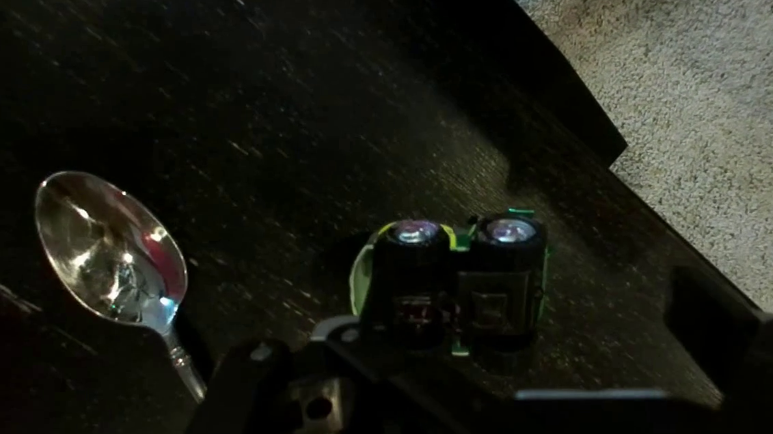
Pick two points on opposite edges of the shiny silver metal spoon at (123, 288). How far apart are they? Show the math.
Physical size ≈ 4.2 cm
Edge pixels: (97, 315), (173, 239)
Size in pixels = sqrt((173 - 97)^2 + (315 - 239)^2) = 107 px
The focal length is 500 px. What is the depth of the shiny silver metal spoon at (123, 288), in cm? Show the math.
Distance = focal length * physical size / size in pixels = 500 * 4.2 / 107 = 19.6 cm
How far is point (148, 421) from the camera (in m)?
0.216
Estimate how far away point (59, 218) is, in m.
0.189
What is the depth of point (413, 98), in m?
0.242
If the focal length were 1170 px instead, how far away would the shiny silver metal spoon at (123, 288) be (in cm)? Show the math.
Distance = focal length * physical size / size in pixels = 1170 * 4.2 / 107 = 45.9 cm
